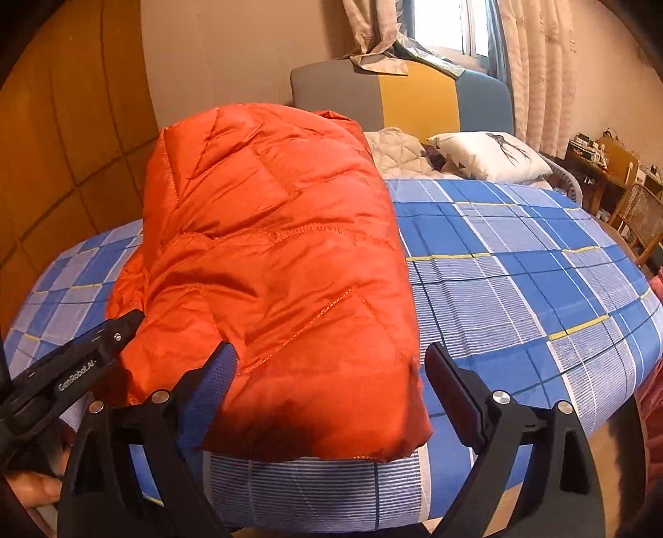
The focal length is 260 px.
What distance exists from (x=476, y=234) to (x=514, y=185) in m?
0.367

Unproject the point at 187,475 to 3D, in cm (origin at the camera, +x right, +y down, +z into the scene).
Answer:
(-3.4, 4.7, 4.0)

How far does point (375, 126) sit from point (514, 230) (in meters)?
0.997

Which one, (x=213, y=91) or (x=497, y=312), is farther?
(x=213, y=91)

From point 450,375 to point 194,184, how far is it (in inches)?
10.34

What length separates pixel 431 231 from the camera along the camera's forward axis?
0.403m

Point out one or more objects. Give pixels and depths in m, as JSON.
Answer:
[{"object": "bed", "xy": [518, 269], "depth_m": 0.323}]

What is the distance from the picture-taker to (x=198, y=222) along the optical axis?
0.204m

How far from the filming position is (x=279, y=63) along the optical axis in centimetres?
104.6

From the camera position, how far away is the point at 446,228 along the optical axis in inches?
16.13

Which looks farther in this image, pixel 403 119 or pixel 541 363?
pixel 403 119

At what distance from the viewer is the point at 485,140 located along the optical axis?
762 millimetres

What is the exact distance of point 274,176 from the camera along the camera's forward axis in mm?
222

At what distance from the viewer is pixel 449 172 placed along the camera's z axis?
90.5cm

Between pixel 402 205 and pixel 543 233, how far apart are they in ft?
1.036

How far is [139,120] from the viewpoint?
985 millimetres

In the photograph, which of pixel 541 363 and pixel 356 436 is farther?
pixel 541 363

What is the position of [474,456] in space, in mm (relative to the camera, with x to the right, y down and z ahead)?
(123, 153, 156)
